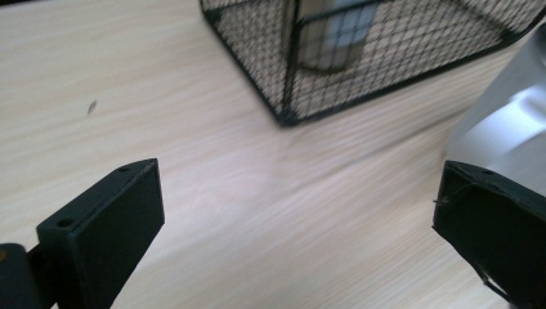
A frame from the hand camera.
From where the picture was taken, the mug @ <511, 126> is about 5.4 inches away.
The estimated depth of the spot at <54, 18> from the camera is 12.8 inches.
Comparing the spot at <430, 242> and the spot at <442, 155>, the more distant object is the spot at <442, 155>.
The depth of the spot at <40, 84> is 10.3 inches.
By my estimate, the spot at <443, 16> is 14.3 inches from the camera.
From where the picture was taken, the spot at <236, 186> is about 8.3 inches away.
